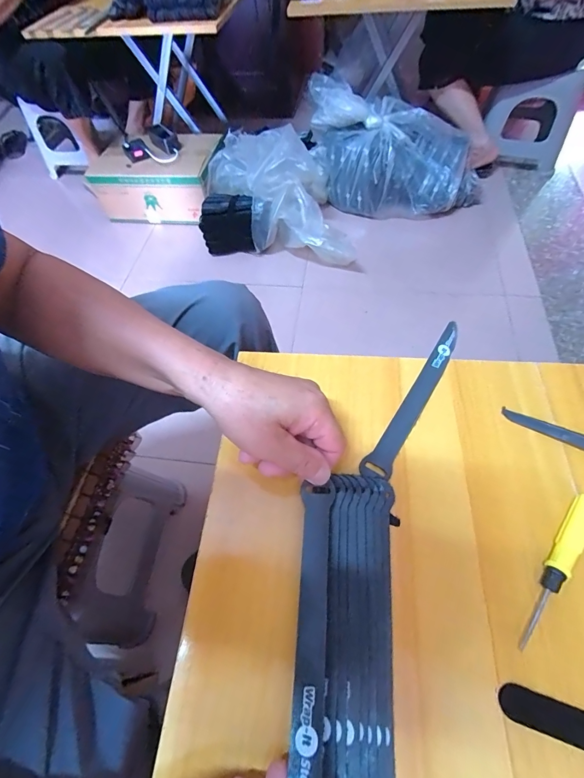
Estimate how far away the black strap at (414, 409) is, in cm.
34.0
